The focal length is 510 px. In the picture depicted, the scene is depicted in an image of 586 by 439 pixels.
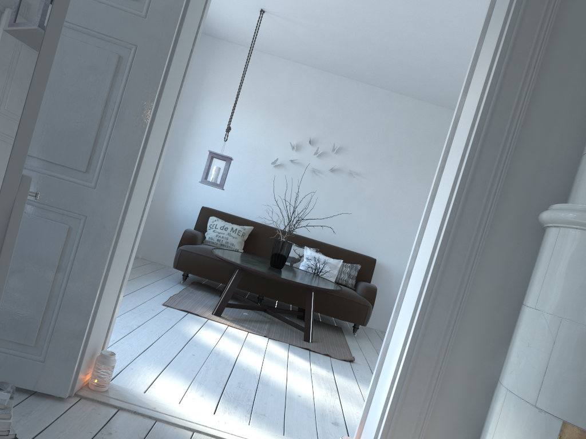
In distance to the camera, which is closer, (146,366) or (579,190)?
(579,190)

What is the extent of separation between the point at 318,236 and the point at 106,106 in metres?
4.27

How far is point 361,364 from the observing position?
13.9 feet

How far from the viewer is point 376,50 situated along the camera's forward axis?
4954 mm

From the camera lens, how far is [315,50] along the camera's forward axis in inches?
217

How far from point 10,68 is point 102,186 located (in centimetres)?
68

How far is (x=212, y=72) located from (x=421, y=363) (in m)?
4.92

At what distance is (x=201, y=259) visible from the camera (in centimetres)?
518

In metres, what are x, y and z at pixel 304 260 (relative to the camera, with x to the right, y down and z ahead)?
(0.13, 0.35, 5.61)

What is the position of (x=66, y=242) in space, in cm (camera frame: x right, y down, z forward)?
(-92, 6, 206)

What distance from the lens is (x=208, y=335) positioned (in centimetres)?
372

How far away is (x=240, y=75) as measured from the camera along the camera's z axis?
611cm

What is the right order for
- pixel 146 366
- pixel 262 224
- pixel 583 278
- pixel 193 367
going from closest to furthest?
pixel 583 278, pixel 146 366, pixel 193 367, pixel 262 224

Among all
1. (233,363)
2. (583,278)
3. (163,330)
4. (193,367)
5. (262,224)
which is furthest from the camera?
(262,224)

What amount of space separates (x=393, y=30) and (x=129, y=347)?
3.35 m

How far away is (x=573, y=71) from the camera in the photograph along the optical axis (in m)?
2.14

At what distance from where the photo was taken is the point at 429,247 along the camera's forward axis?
220cm

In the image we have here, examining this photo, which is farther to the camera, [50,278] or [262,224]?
[262,224]

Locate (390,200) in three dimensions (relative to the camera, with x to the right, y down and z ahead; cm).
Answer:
(118, -34, 613)

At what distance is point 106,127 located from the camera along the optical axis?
2052mm

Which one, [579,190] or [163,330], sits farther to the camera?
[163,330]

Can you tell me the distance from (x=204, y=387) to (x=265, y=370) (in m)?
0.68

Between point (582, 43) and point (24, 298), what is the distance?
2539mm
